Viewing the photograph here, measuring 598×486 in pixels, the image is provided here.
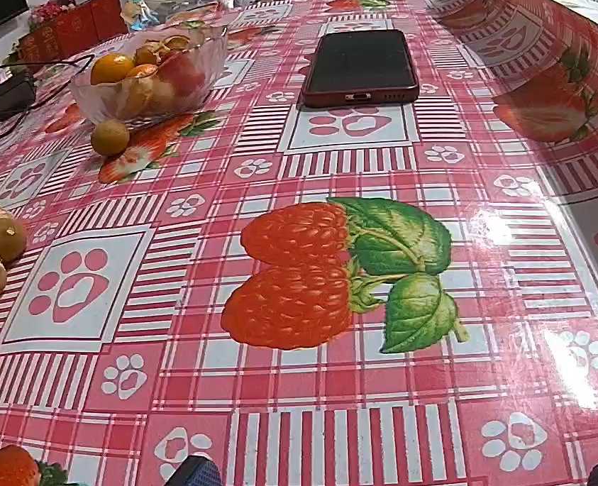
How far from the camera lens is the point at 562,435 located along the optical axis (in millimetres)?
96

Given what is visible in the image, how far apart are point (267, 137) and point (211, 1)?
0.832 m

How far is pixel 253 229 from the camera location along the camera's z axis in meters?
0.187

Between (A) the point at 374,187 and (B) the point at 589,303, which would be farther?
(A) the point at 374,187

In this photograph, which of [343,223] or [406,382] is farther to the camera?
[343,223]

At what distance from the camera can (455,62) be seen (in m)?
0.316

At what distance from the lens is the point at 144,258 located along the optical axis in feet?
0.616

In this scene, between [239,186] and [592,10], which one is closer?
[239,186]

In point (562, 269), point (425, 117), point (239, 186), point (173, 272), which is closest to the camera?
point (562, 269)

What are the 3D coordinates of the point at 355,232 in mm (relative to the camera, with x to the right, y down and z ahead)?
(22, -4, 174)

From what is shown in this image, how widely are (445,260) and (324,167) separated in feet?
0.284

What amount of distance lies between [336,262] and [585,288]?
0.307ft

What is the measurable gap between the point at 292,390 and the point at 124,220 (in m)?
0.137

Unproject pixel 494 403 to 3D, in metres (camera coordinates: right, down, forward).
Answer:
(0.055, 0.045, 0.109)

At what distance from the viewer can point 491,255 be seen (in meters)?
0.153

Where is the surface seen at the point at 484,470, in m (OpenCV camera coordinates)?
(0.047, 0.059, 0.096)

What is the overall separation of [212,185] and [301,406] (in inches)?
5.31

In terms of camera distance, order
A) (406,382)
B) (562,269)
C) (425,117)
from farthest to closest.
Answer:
(425,117) > (562,269) > (406,382)

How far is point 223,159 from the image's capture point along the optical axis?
0.789 feet

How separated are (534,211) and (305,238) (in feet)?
0.321

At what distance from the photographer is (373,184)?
7.85 inches

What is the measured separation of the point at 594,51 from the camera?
19.4cm

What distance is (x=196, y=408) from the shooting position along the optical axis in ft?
0.421
